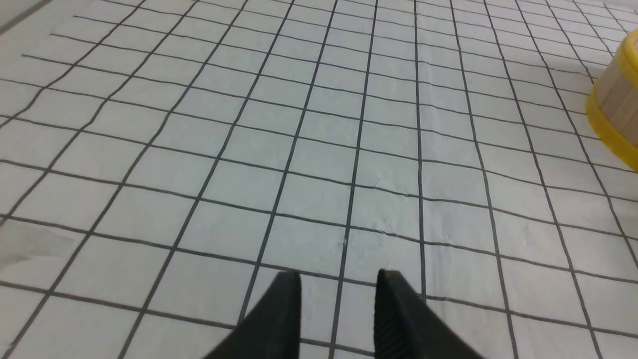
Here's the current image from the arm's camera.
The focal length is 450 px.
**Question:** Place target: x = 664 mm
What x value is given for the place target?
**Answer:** The place target's x value is 664 mm.

**Question:** Next, the distance between the surface at 162,174 and the surface at 67,323. Roughly is fine.
**Answer:** About 0.10 metres, straight-line.

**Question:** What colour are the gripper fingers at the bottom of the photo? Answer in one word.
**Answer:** Black

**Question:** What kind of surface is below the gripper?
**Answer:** White surface with a dark grid

**Question:** Let me know the depth of the spot at 615,99. Roughly is fine.
**Answer:** Around 0.36 metres.

**Question:** Work out how far the surface at 162,174 is from the camera's viewpoint. Roughly is fine.
**Answer:** The camera is 0.27 metres from the surface at 162,174.

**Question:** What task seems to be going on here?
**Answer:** The gripper is over a mostly empty surface, and no clear task can be seen.

**Question:** For the surface at 527,318 and the surface at 198,60, which is farther from the camera?
**Answer:** I think the surface at 198,60.

